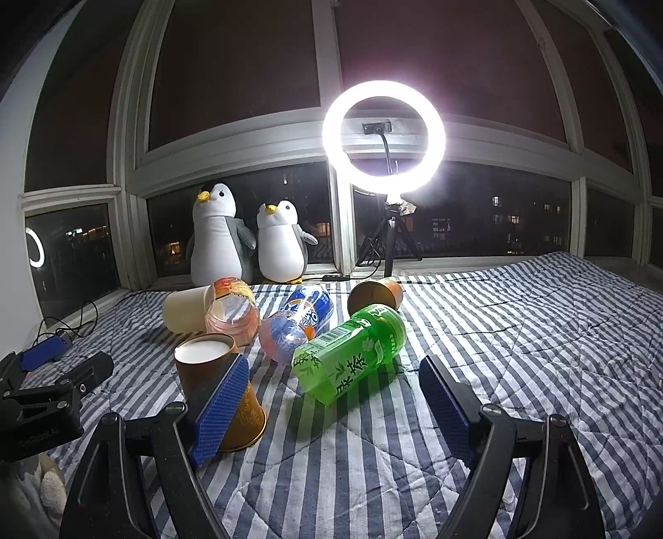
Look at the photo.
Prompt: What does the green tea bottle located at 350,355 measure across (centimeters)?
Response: 5.7 centimeters

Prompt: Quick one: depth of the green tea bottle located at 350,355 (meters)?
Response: 0.226 meters

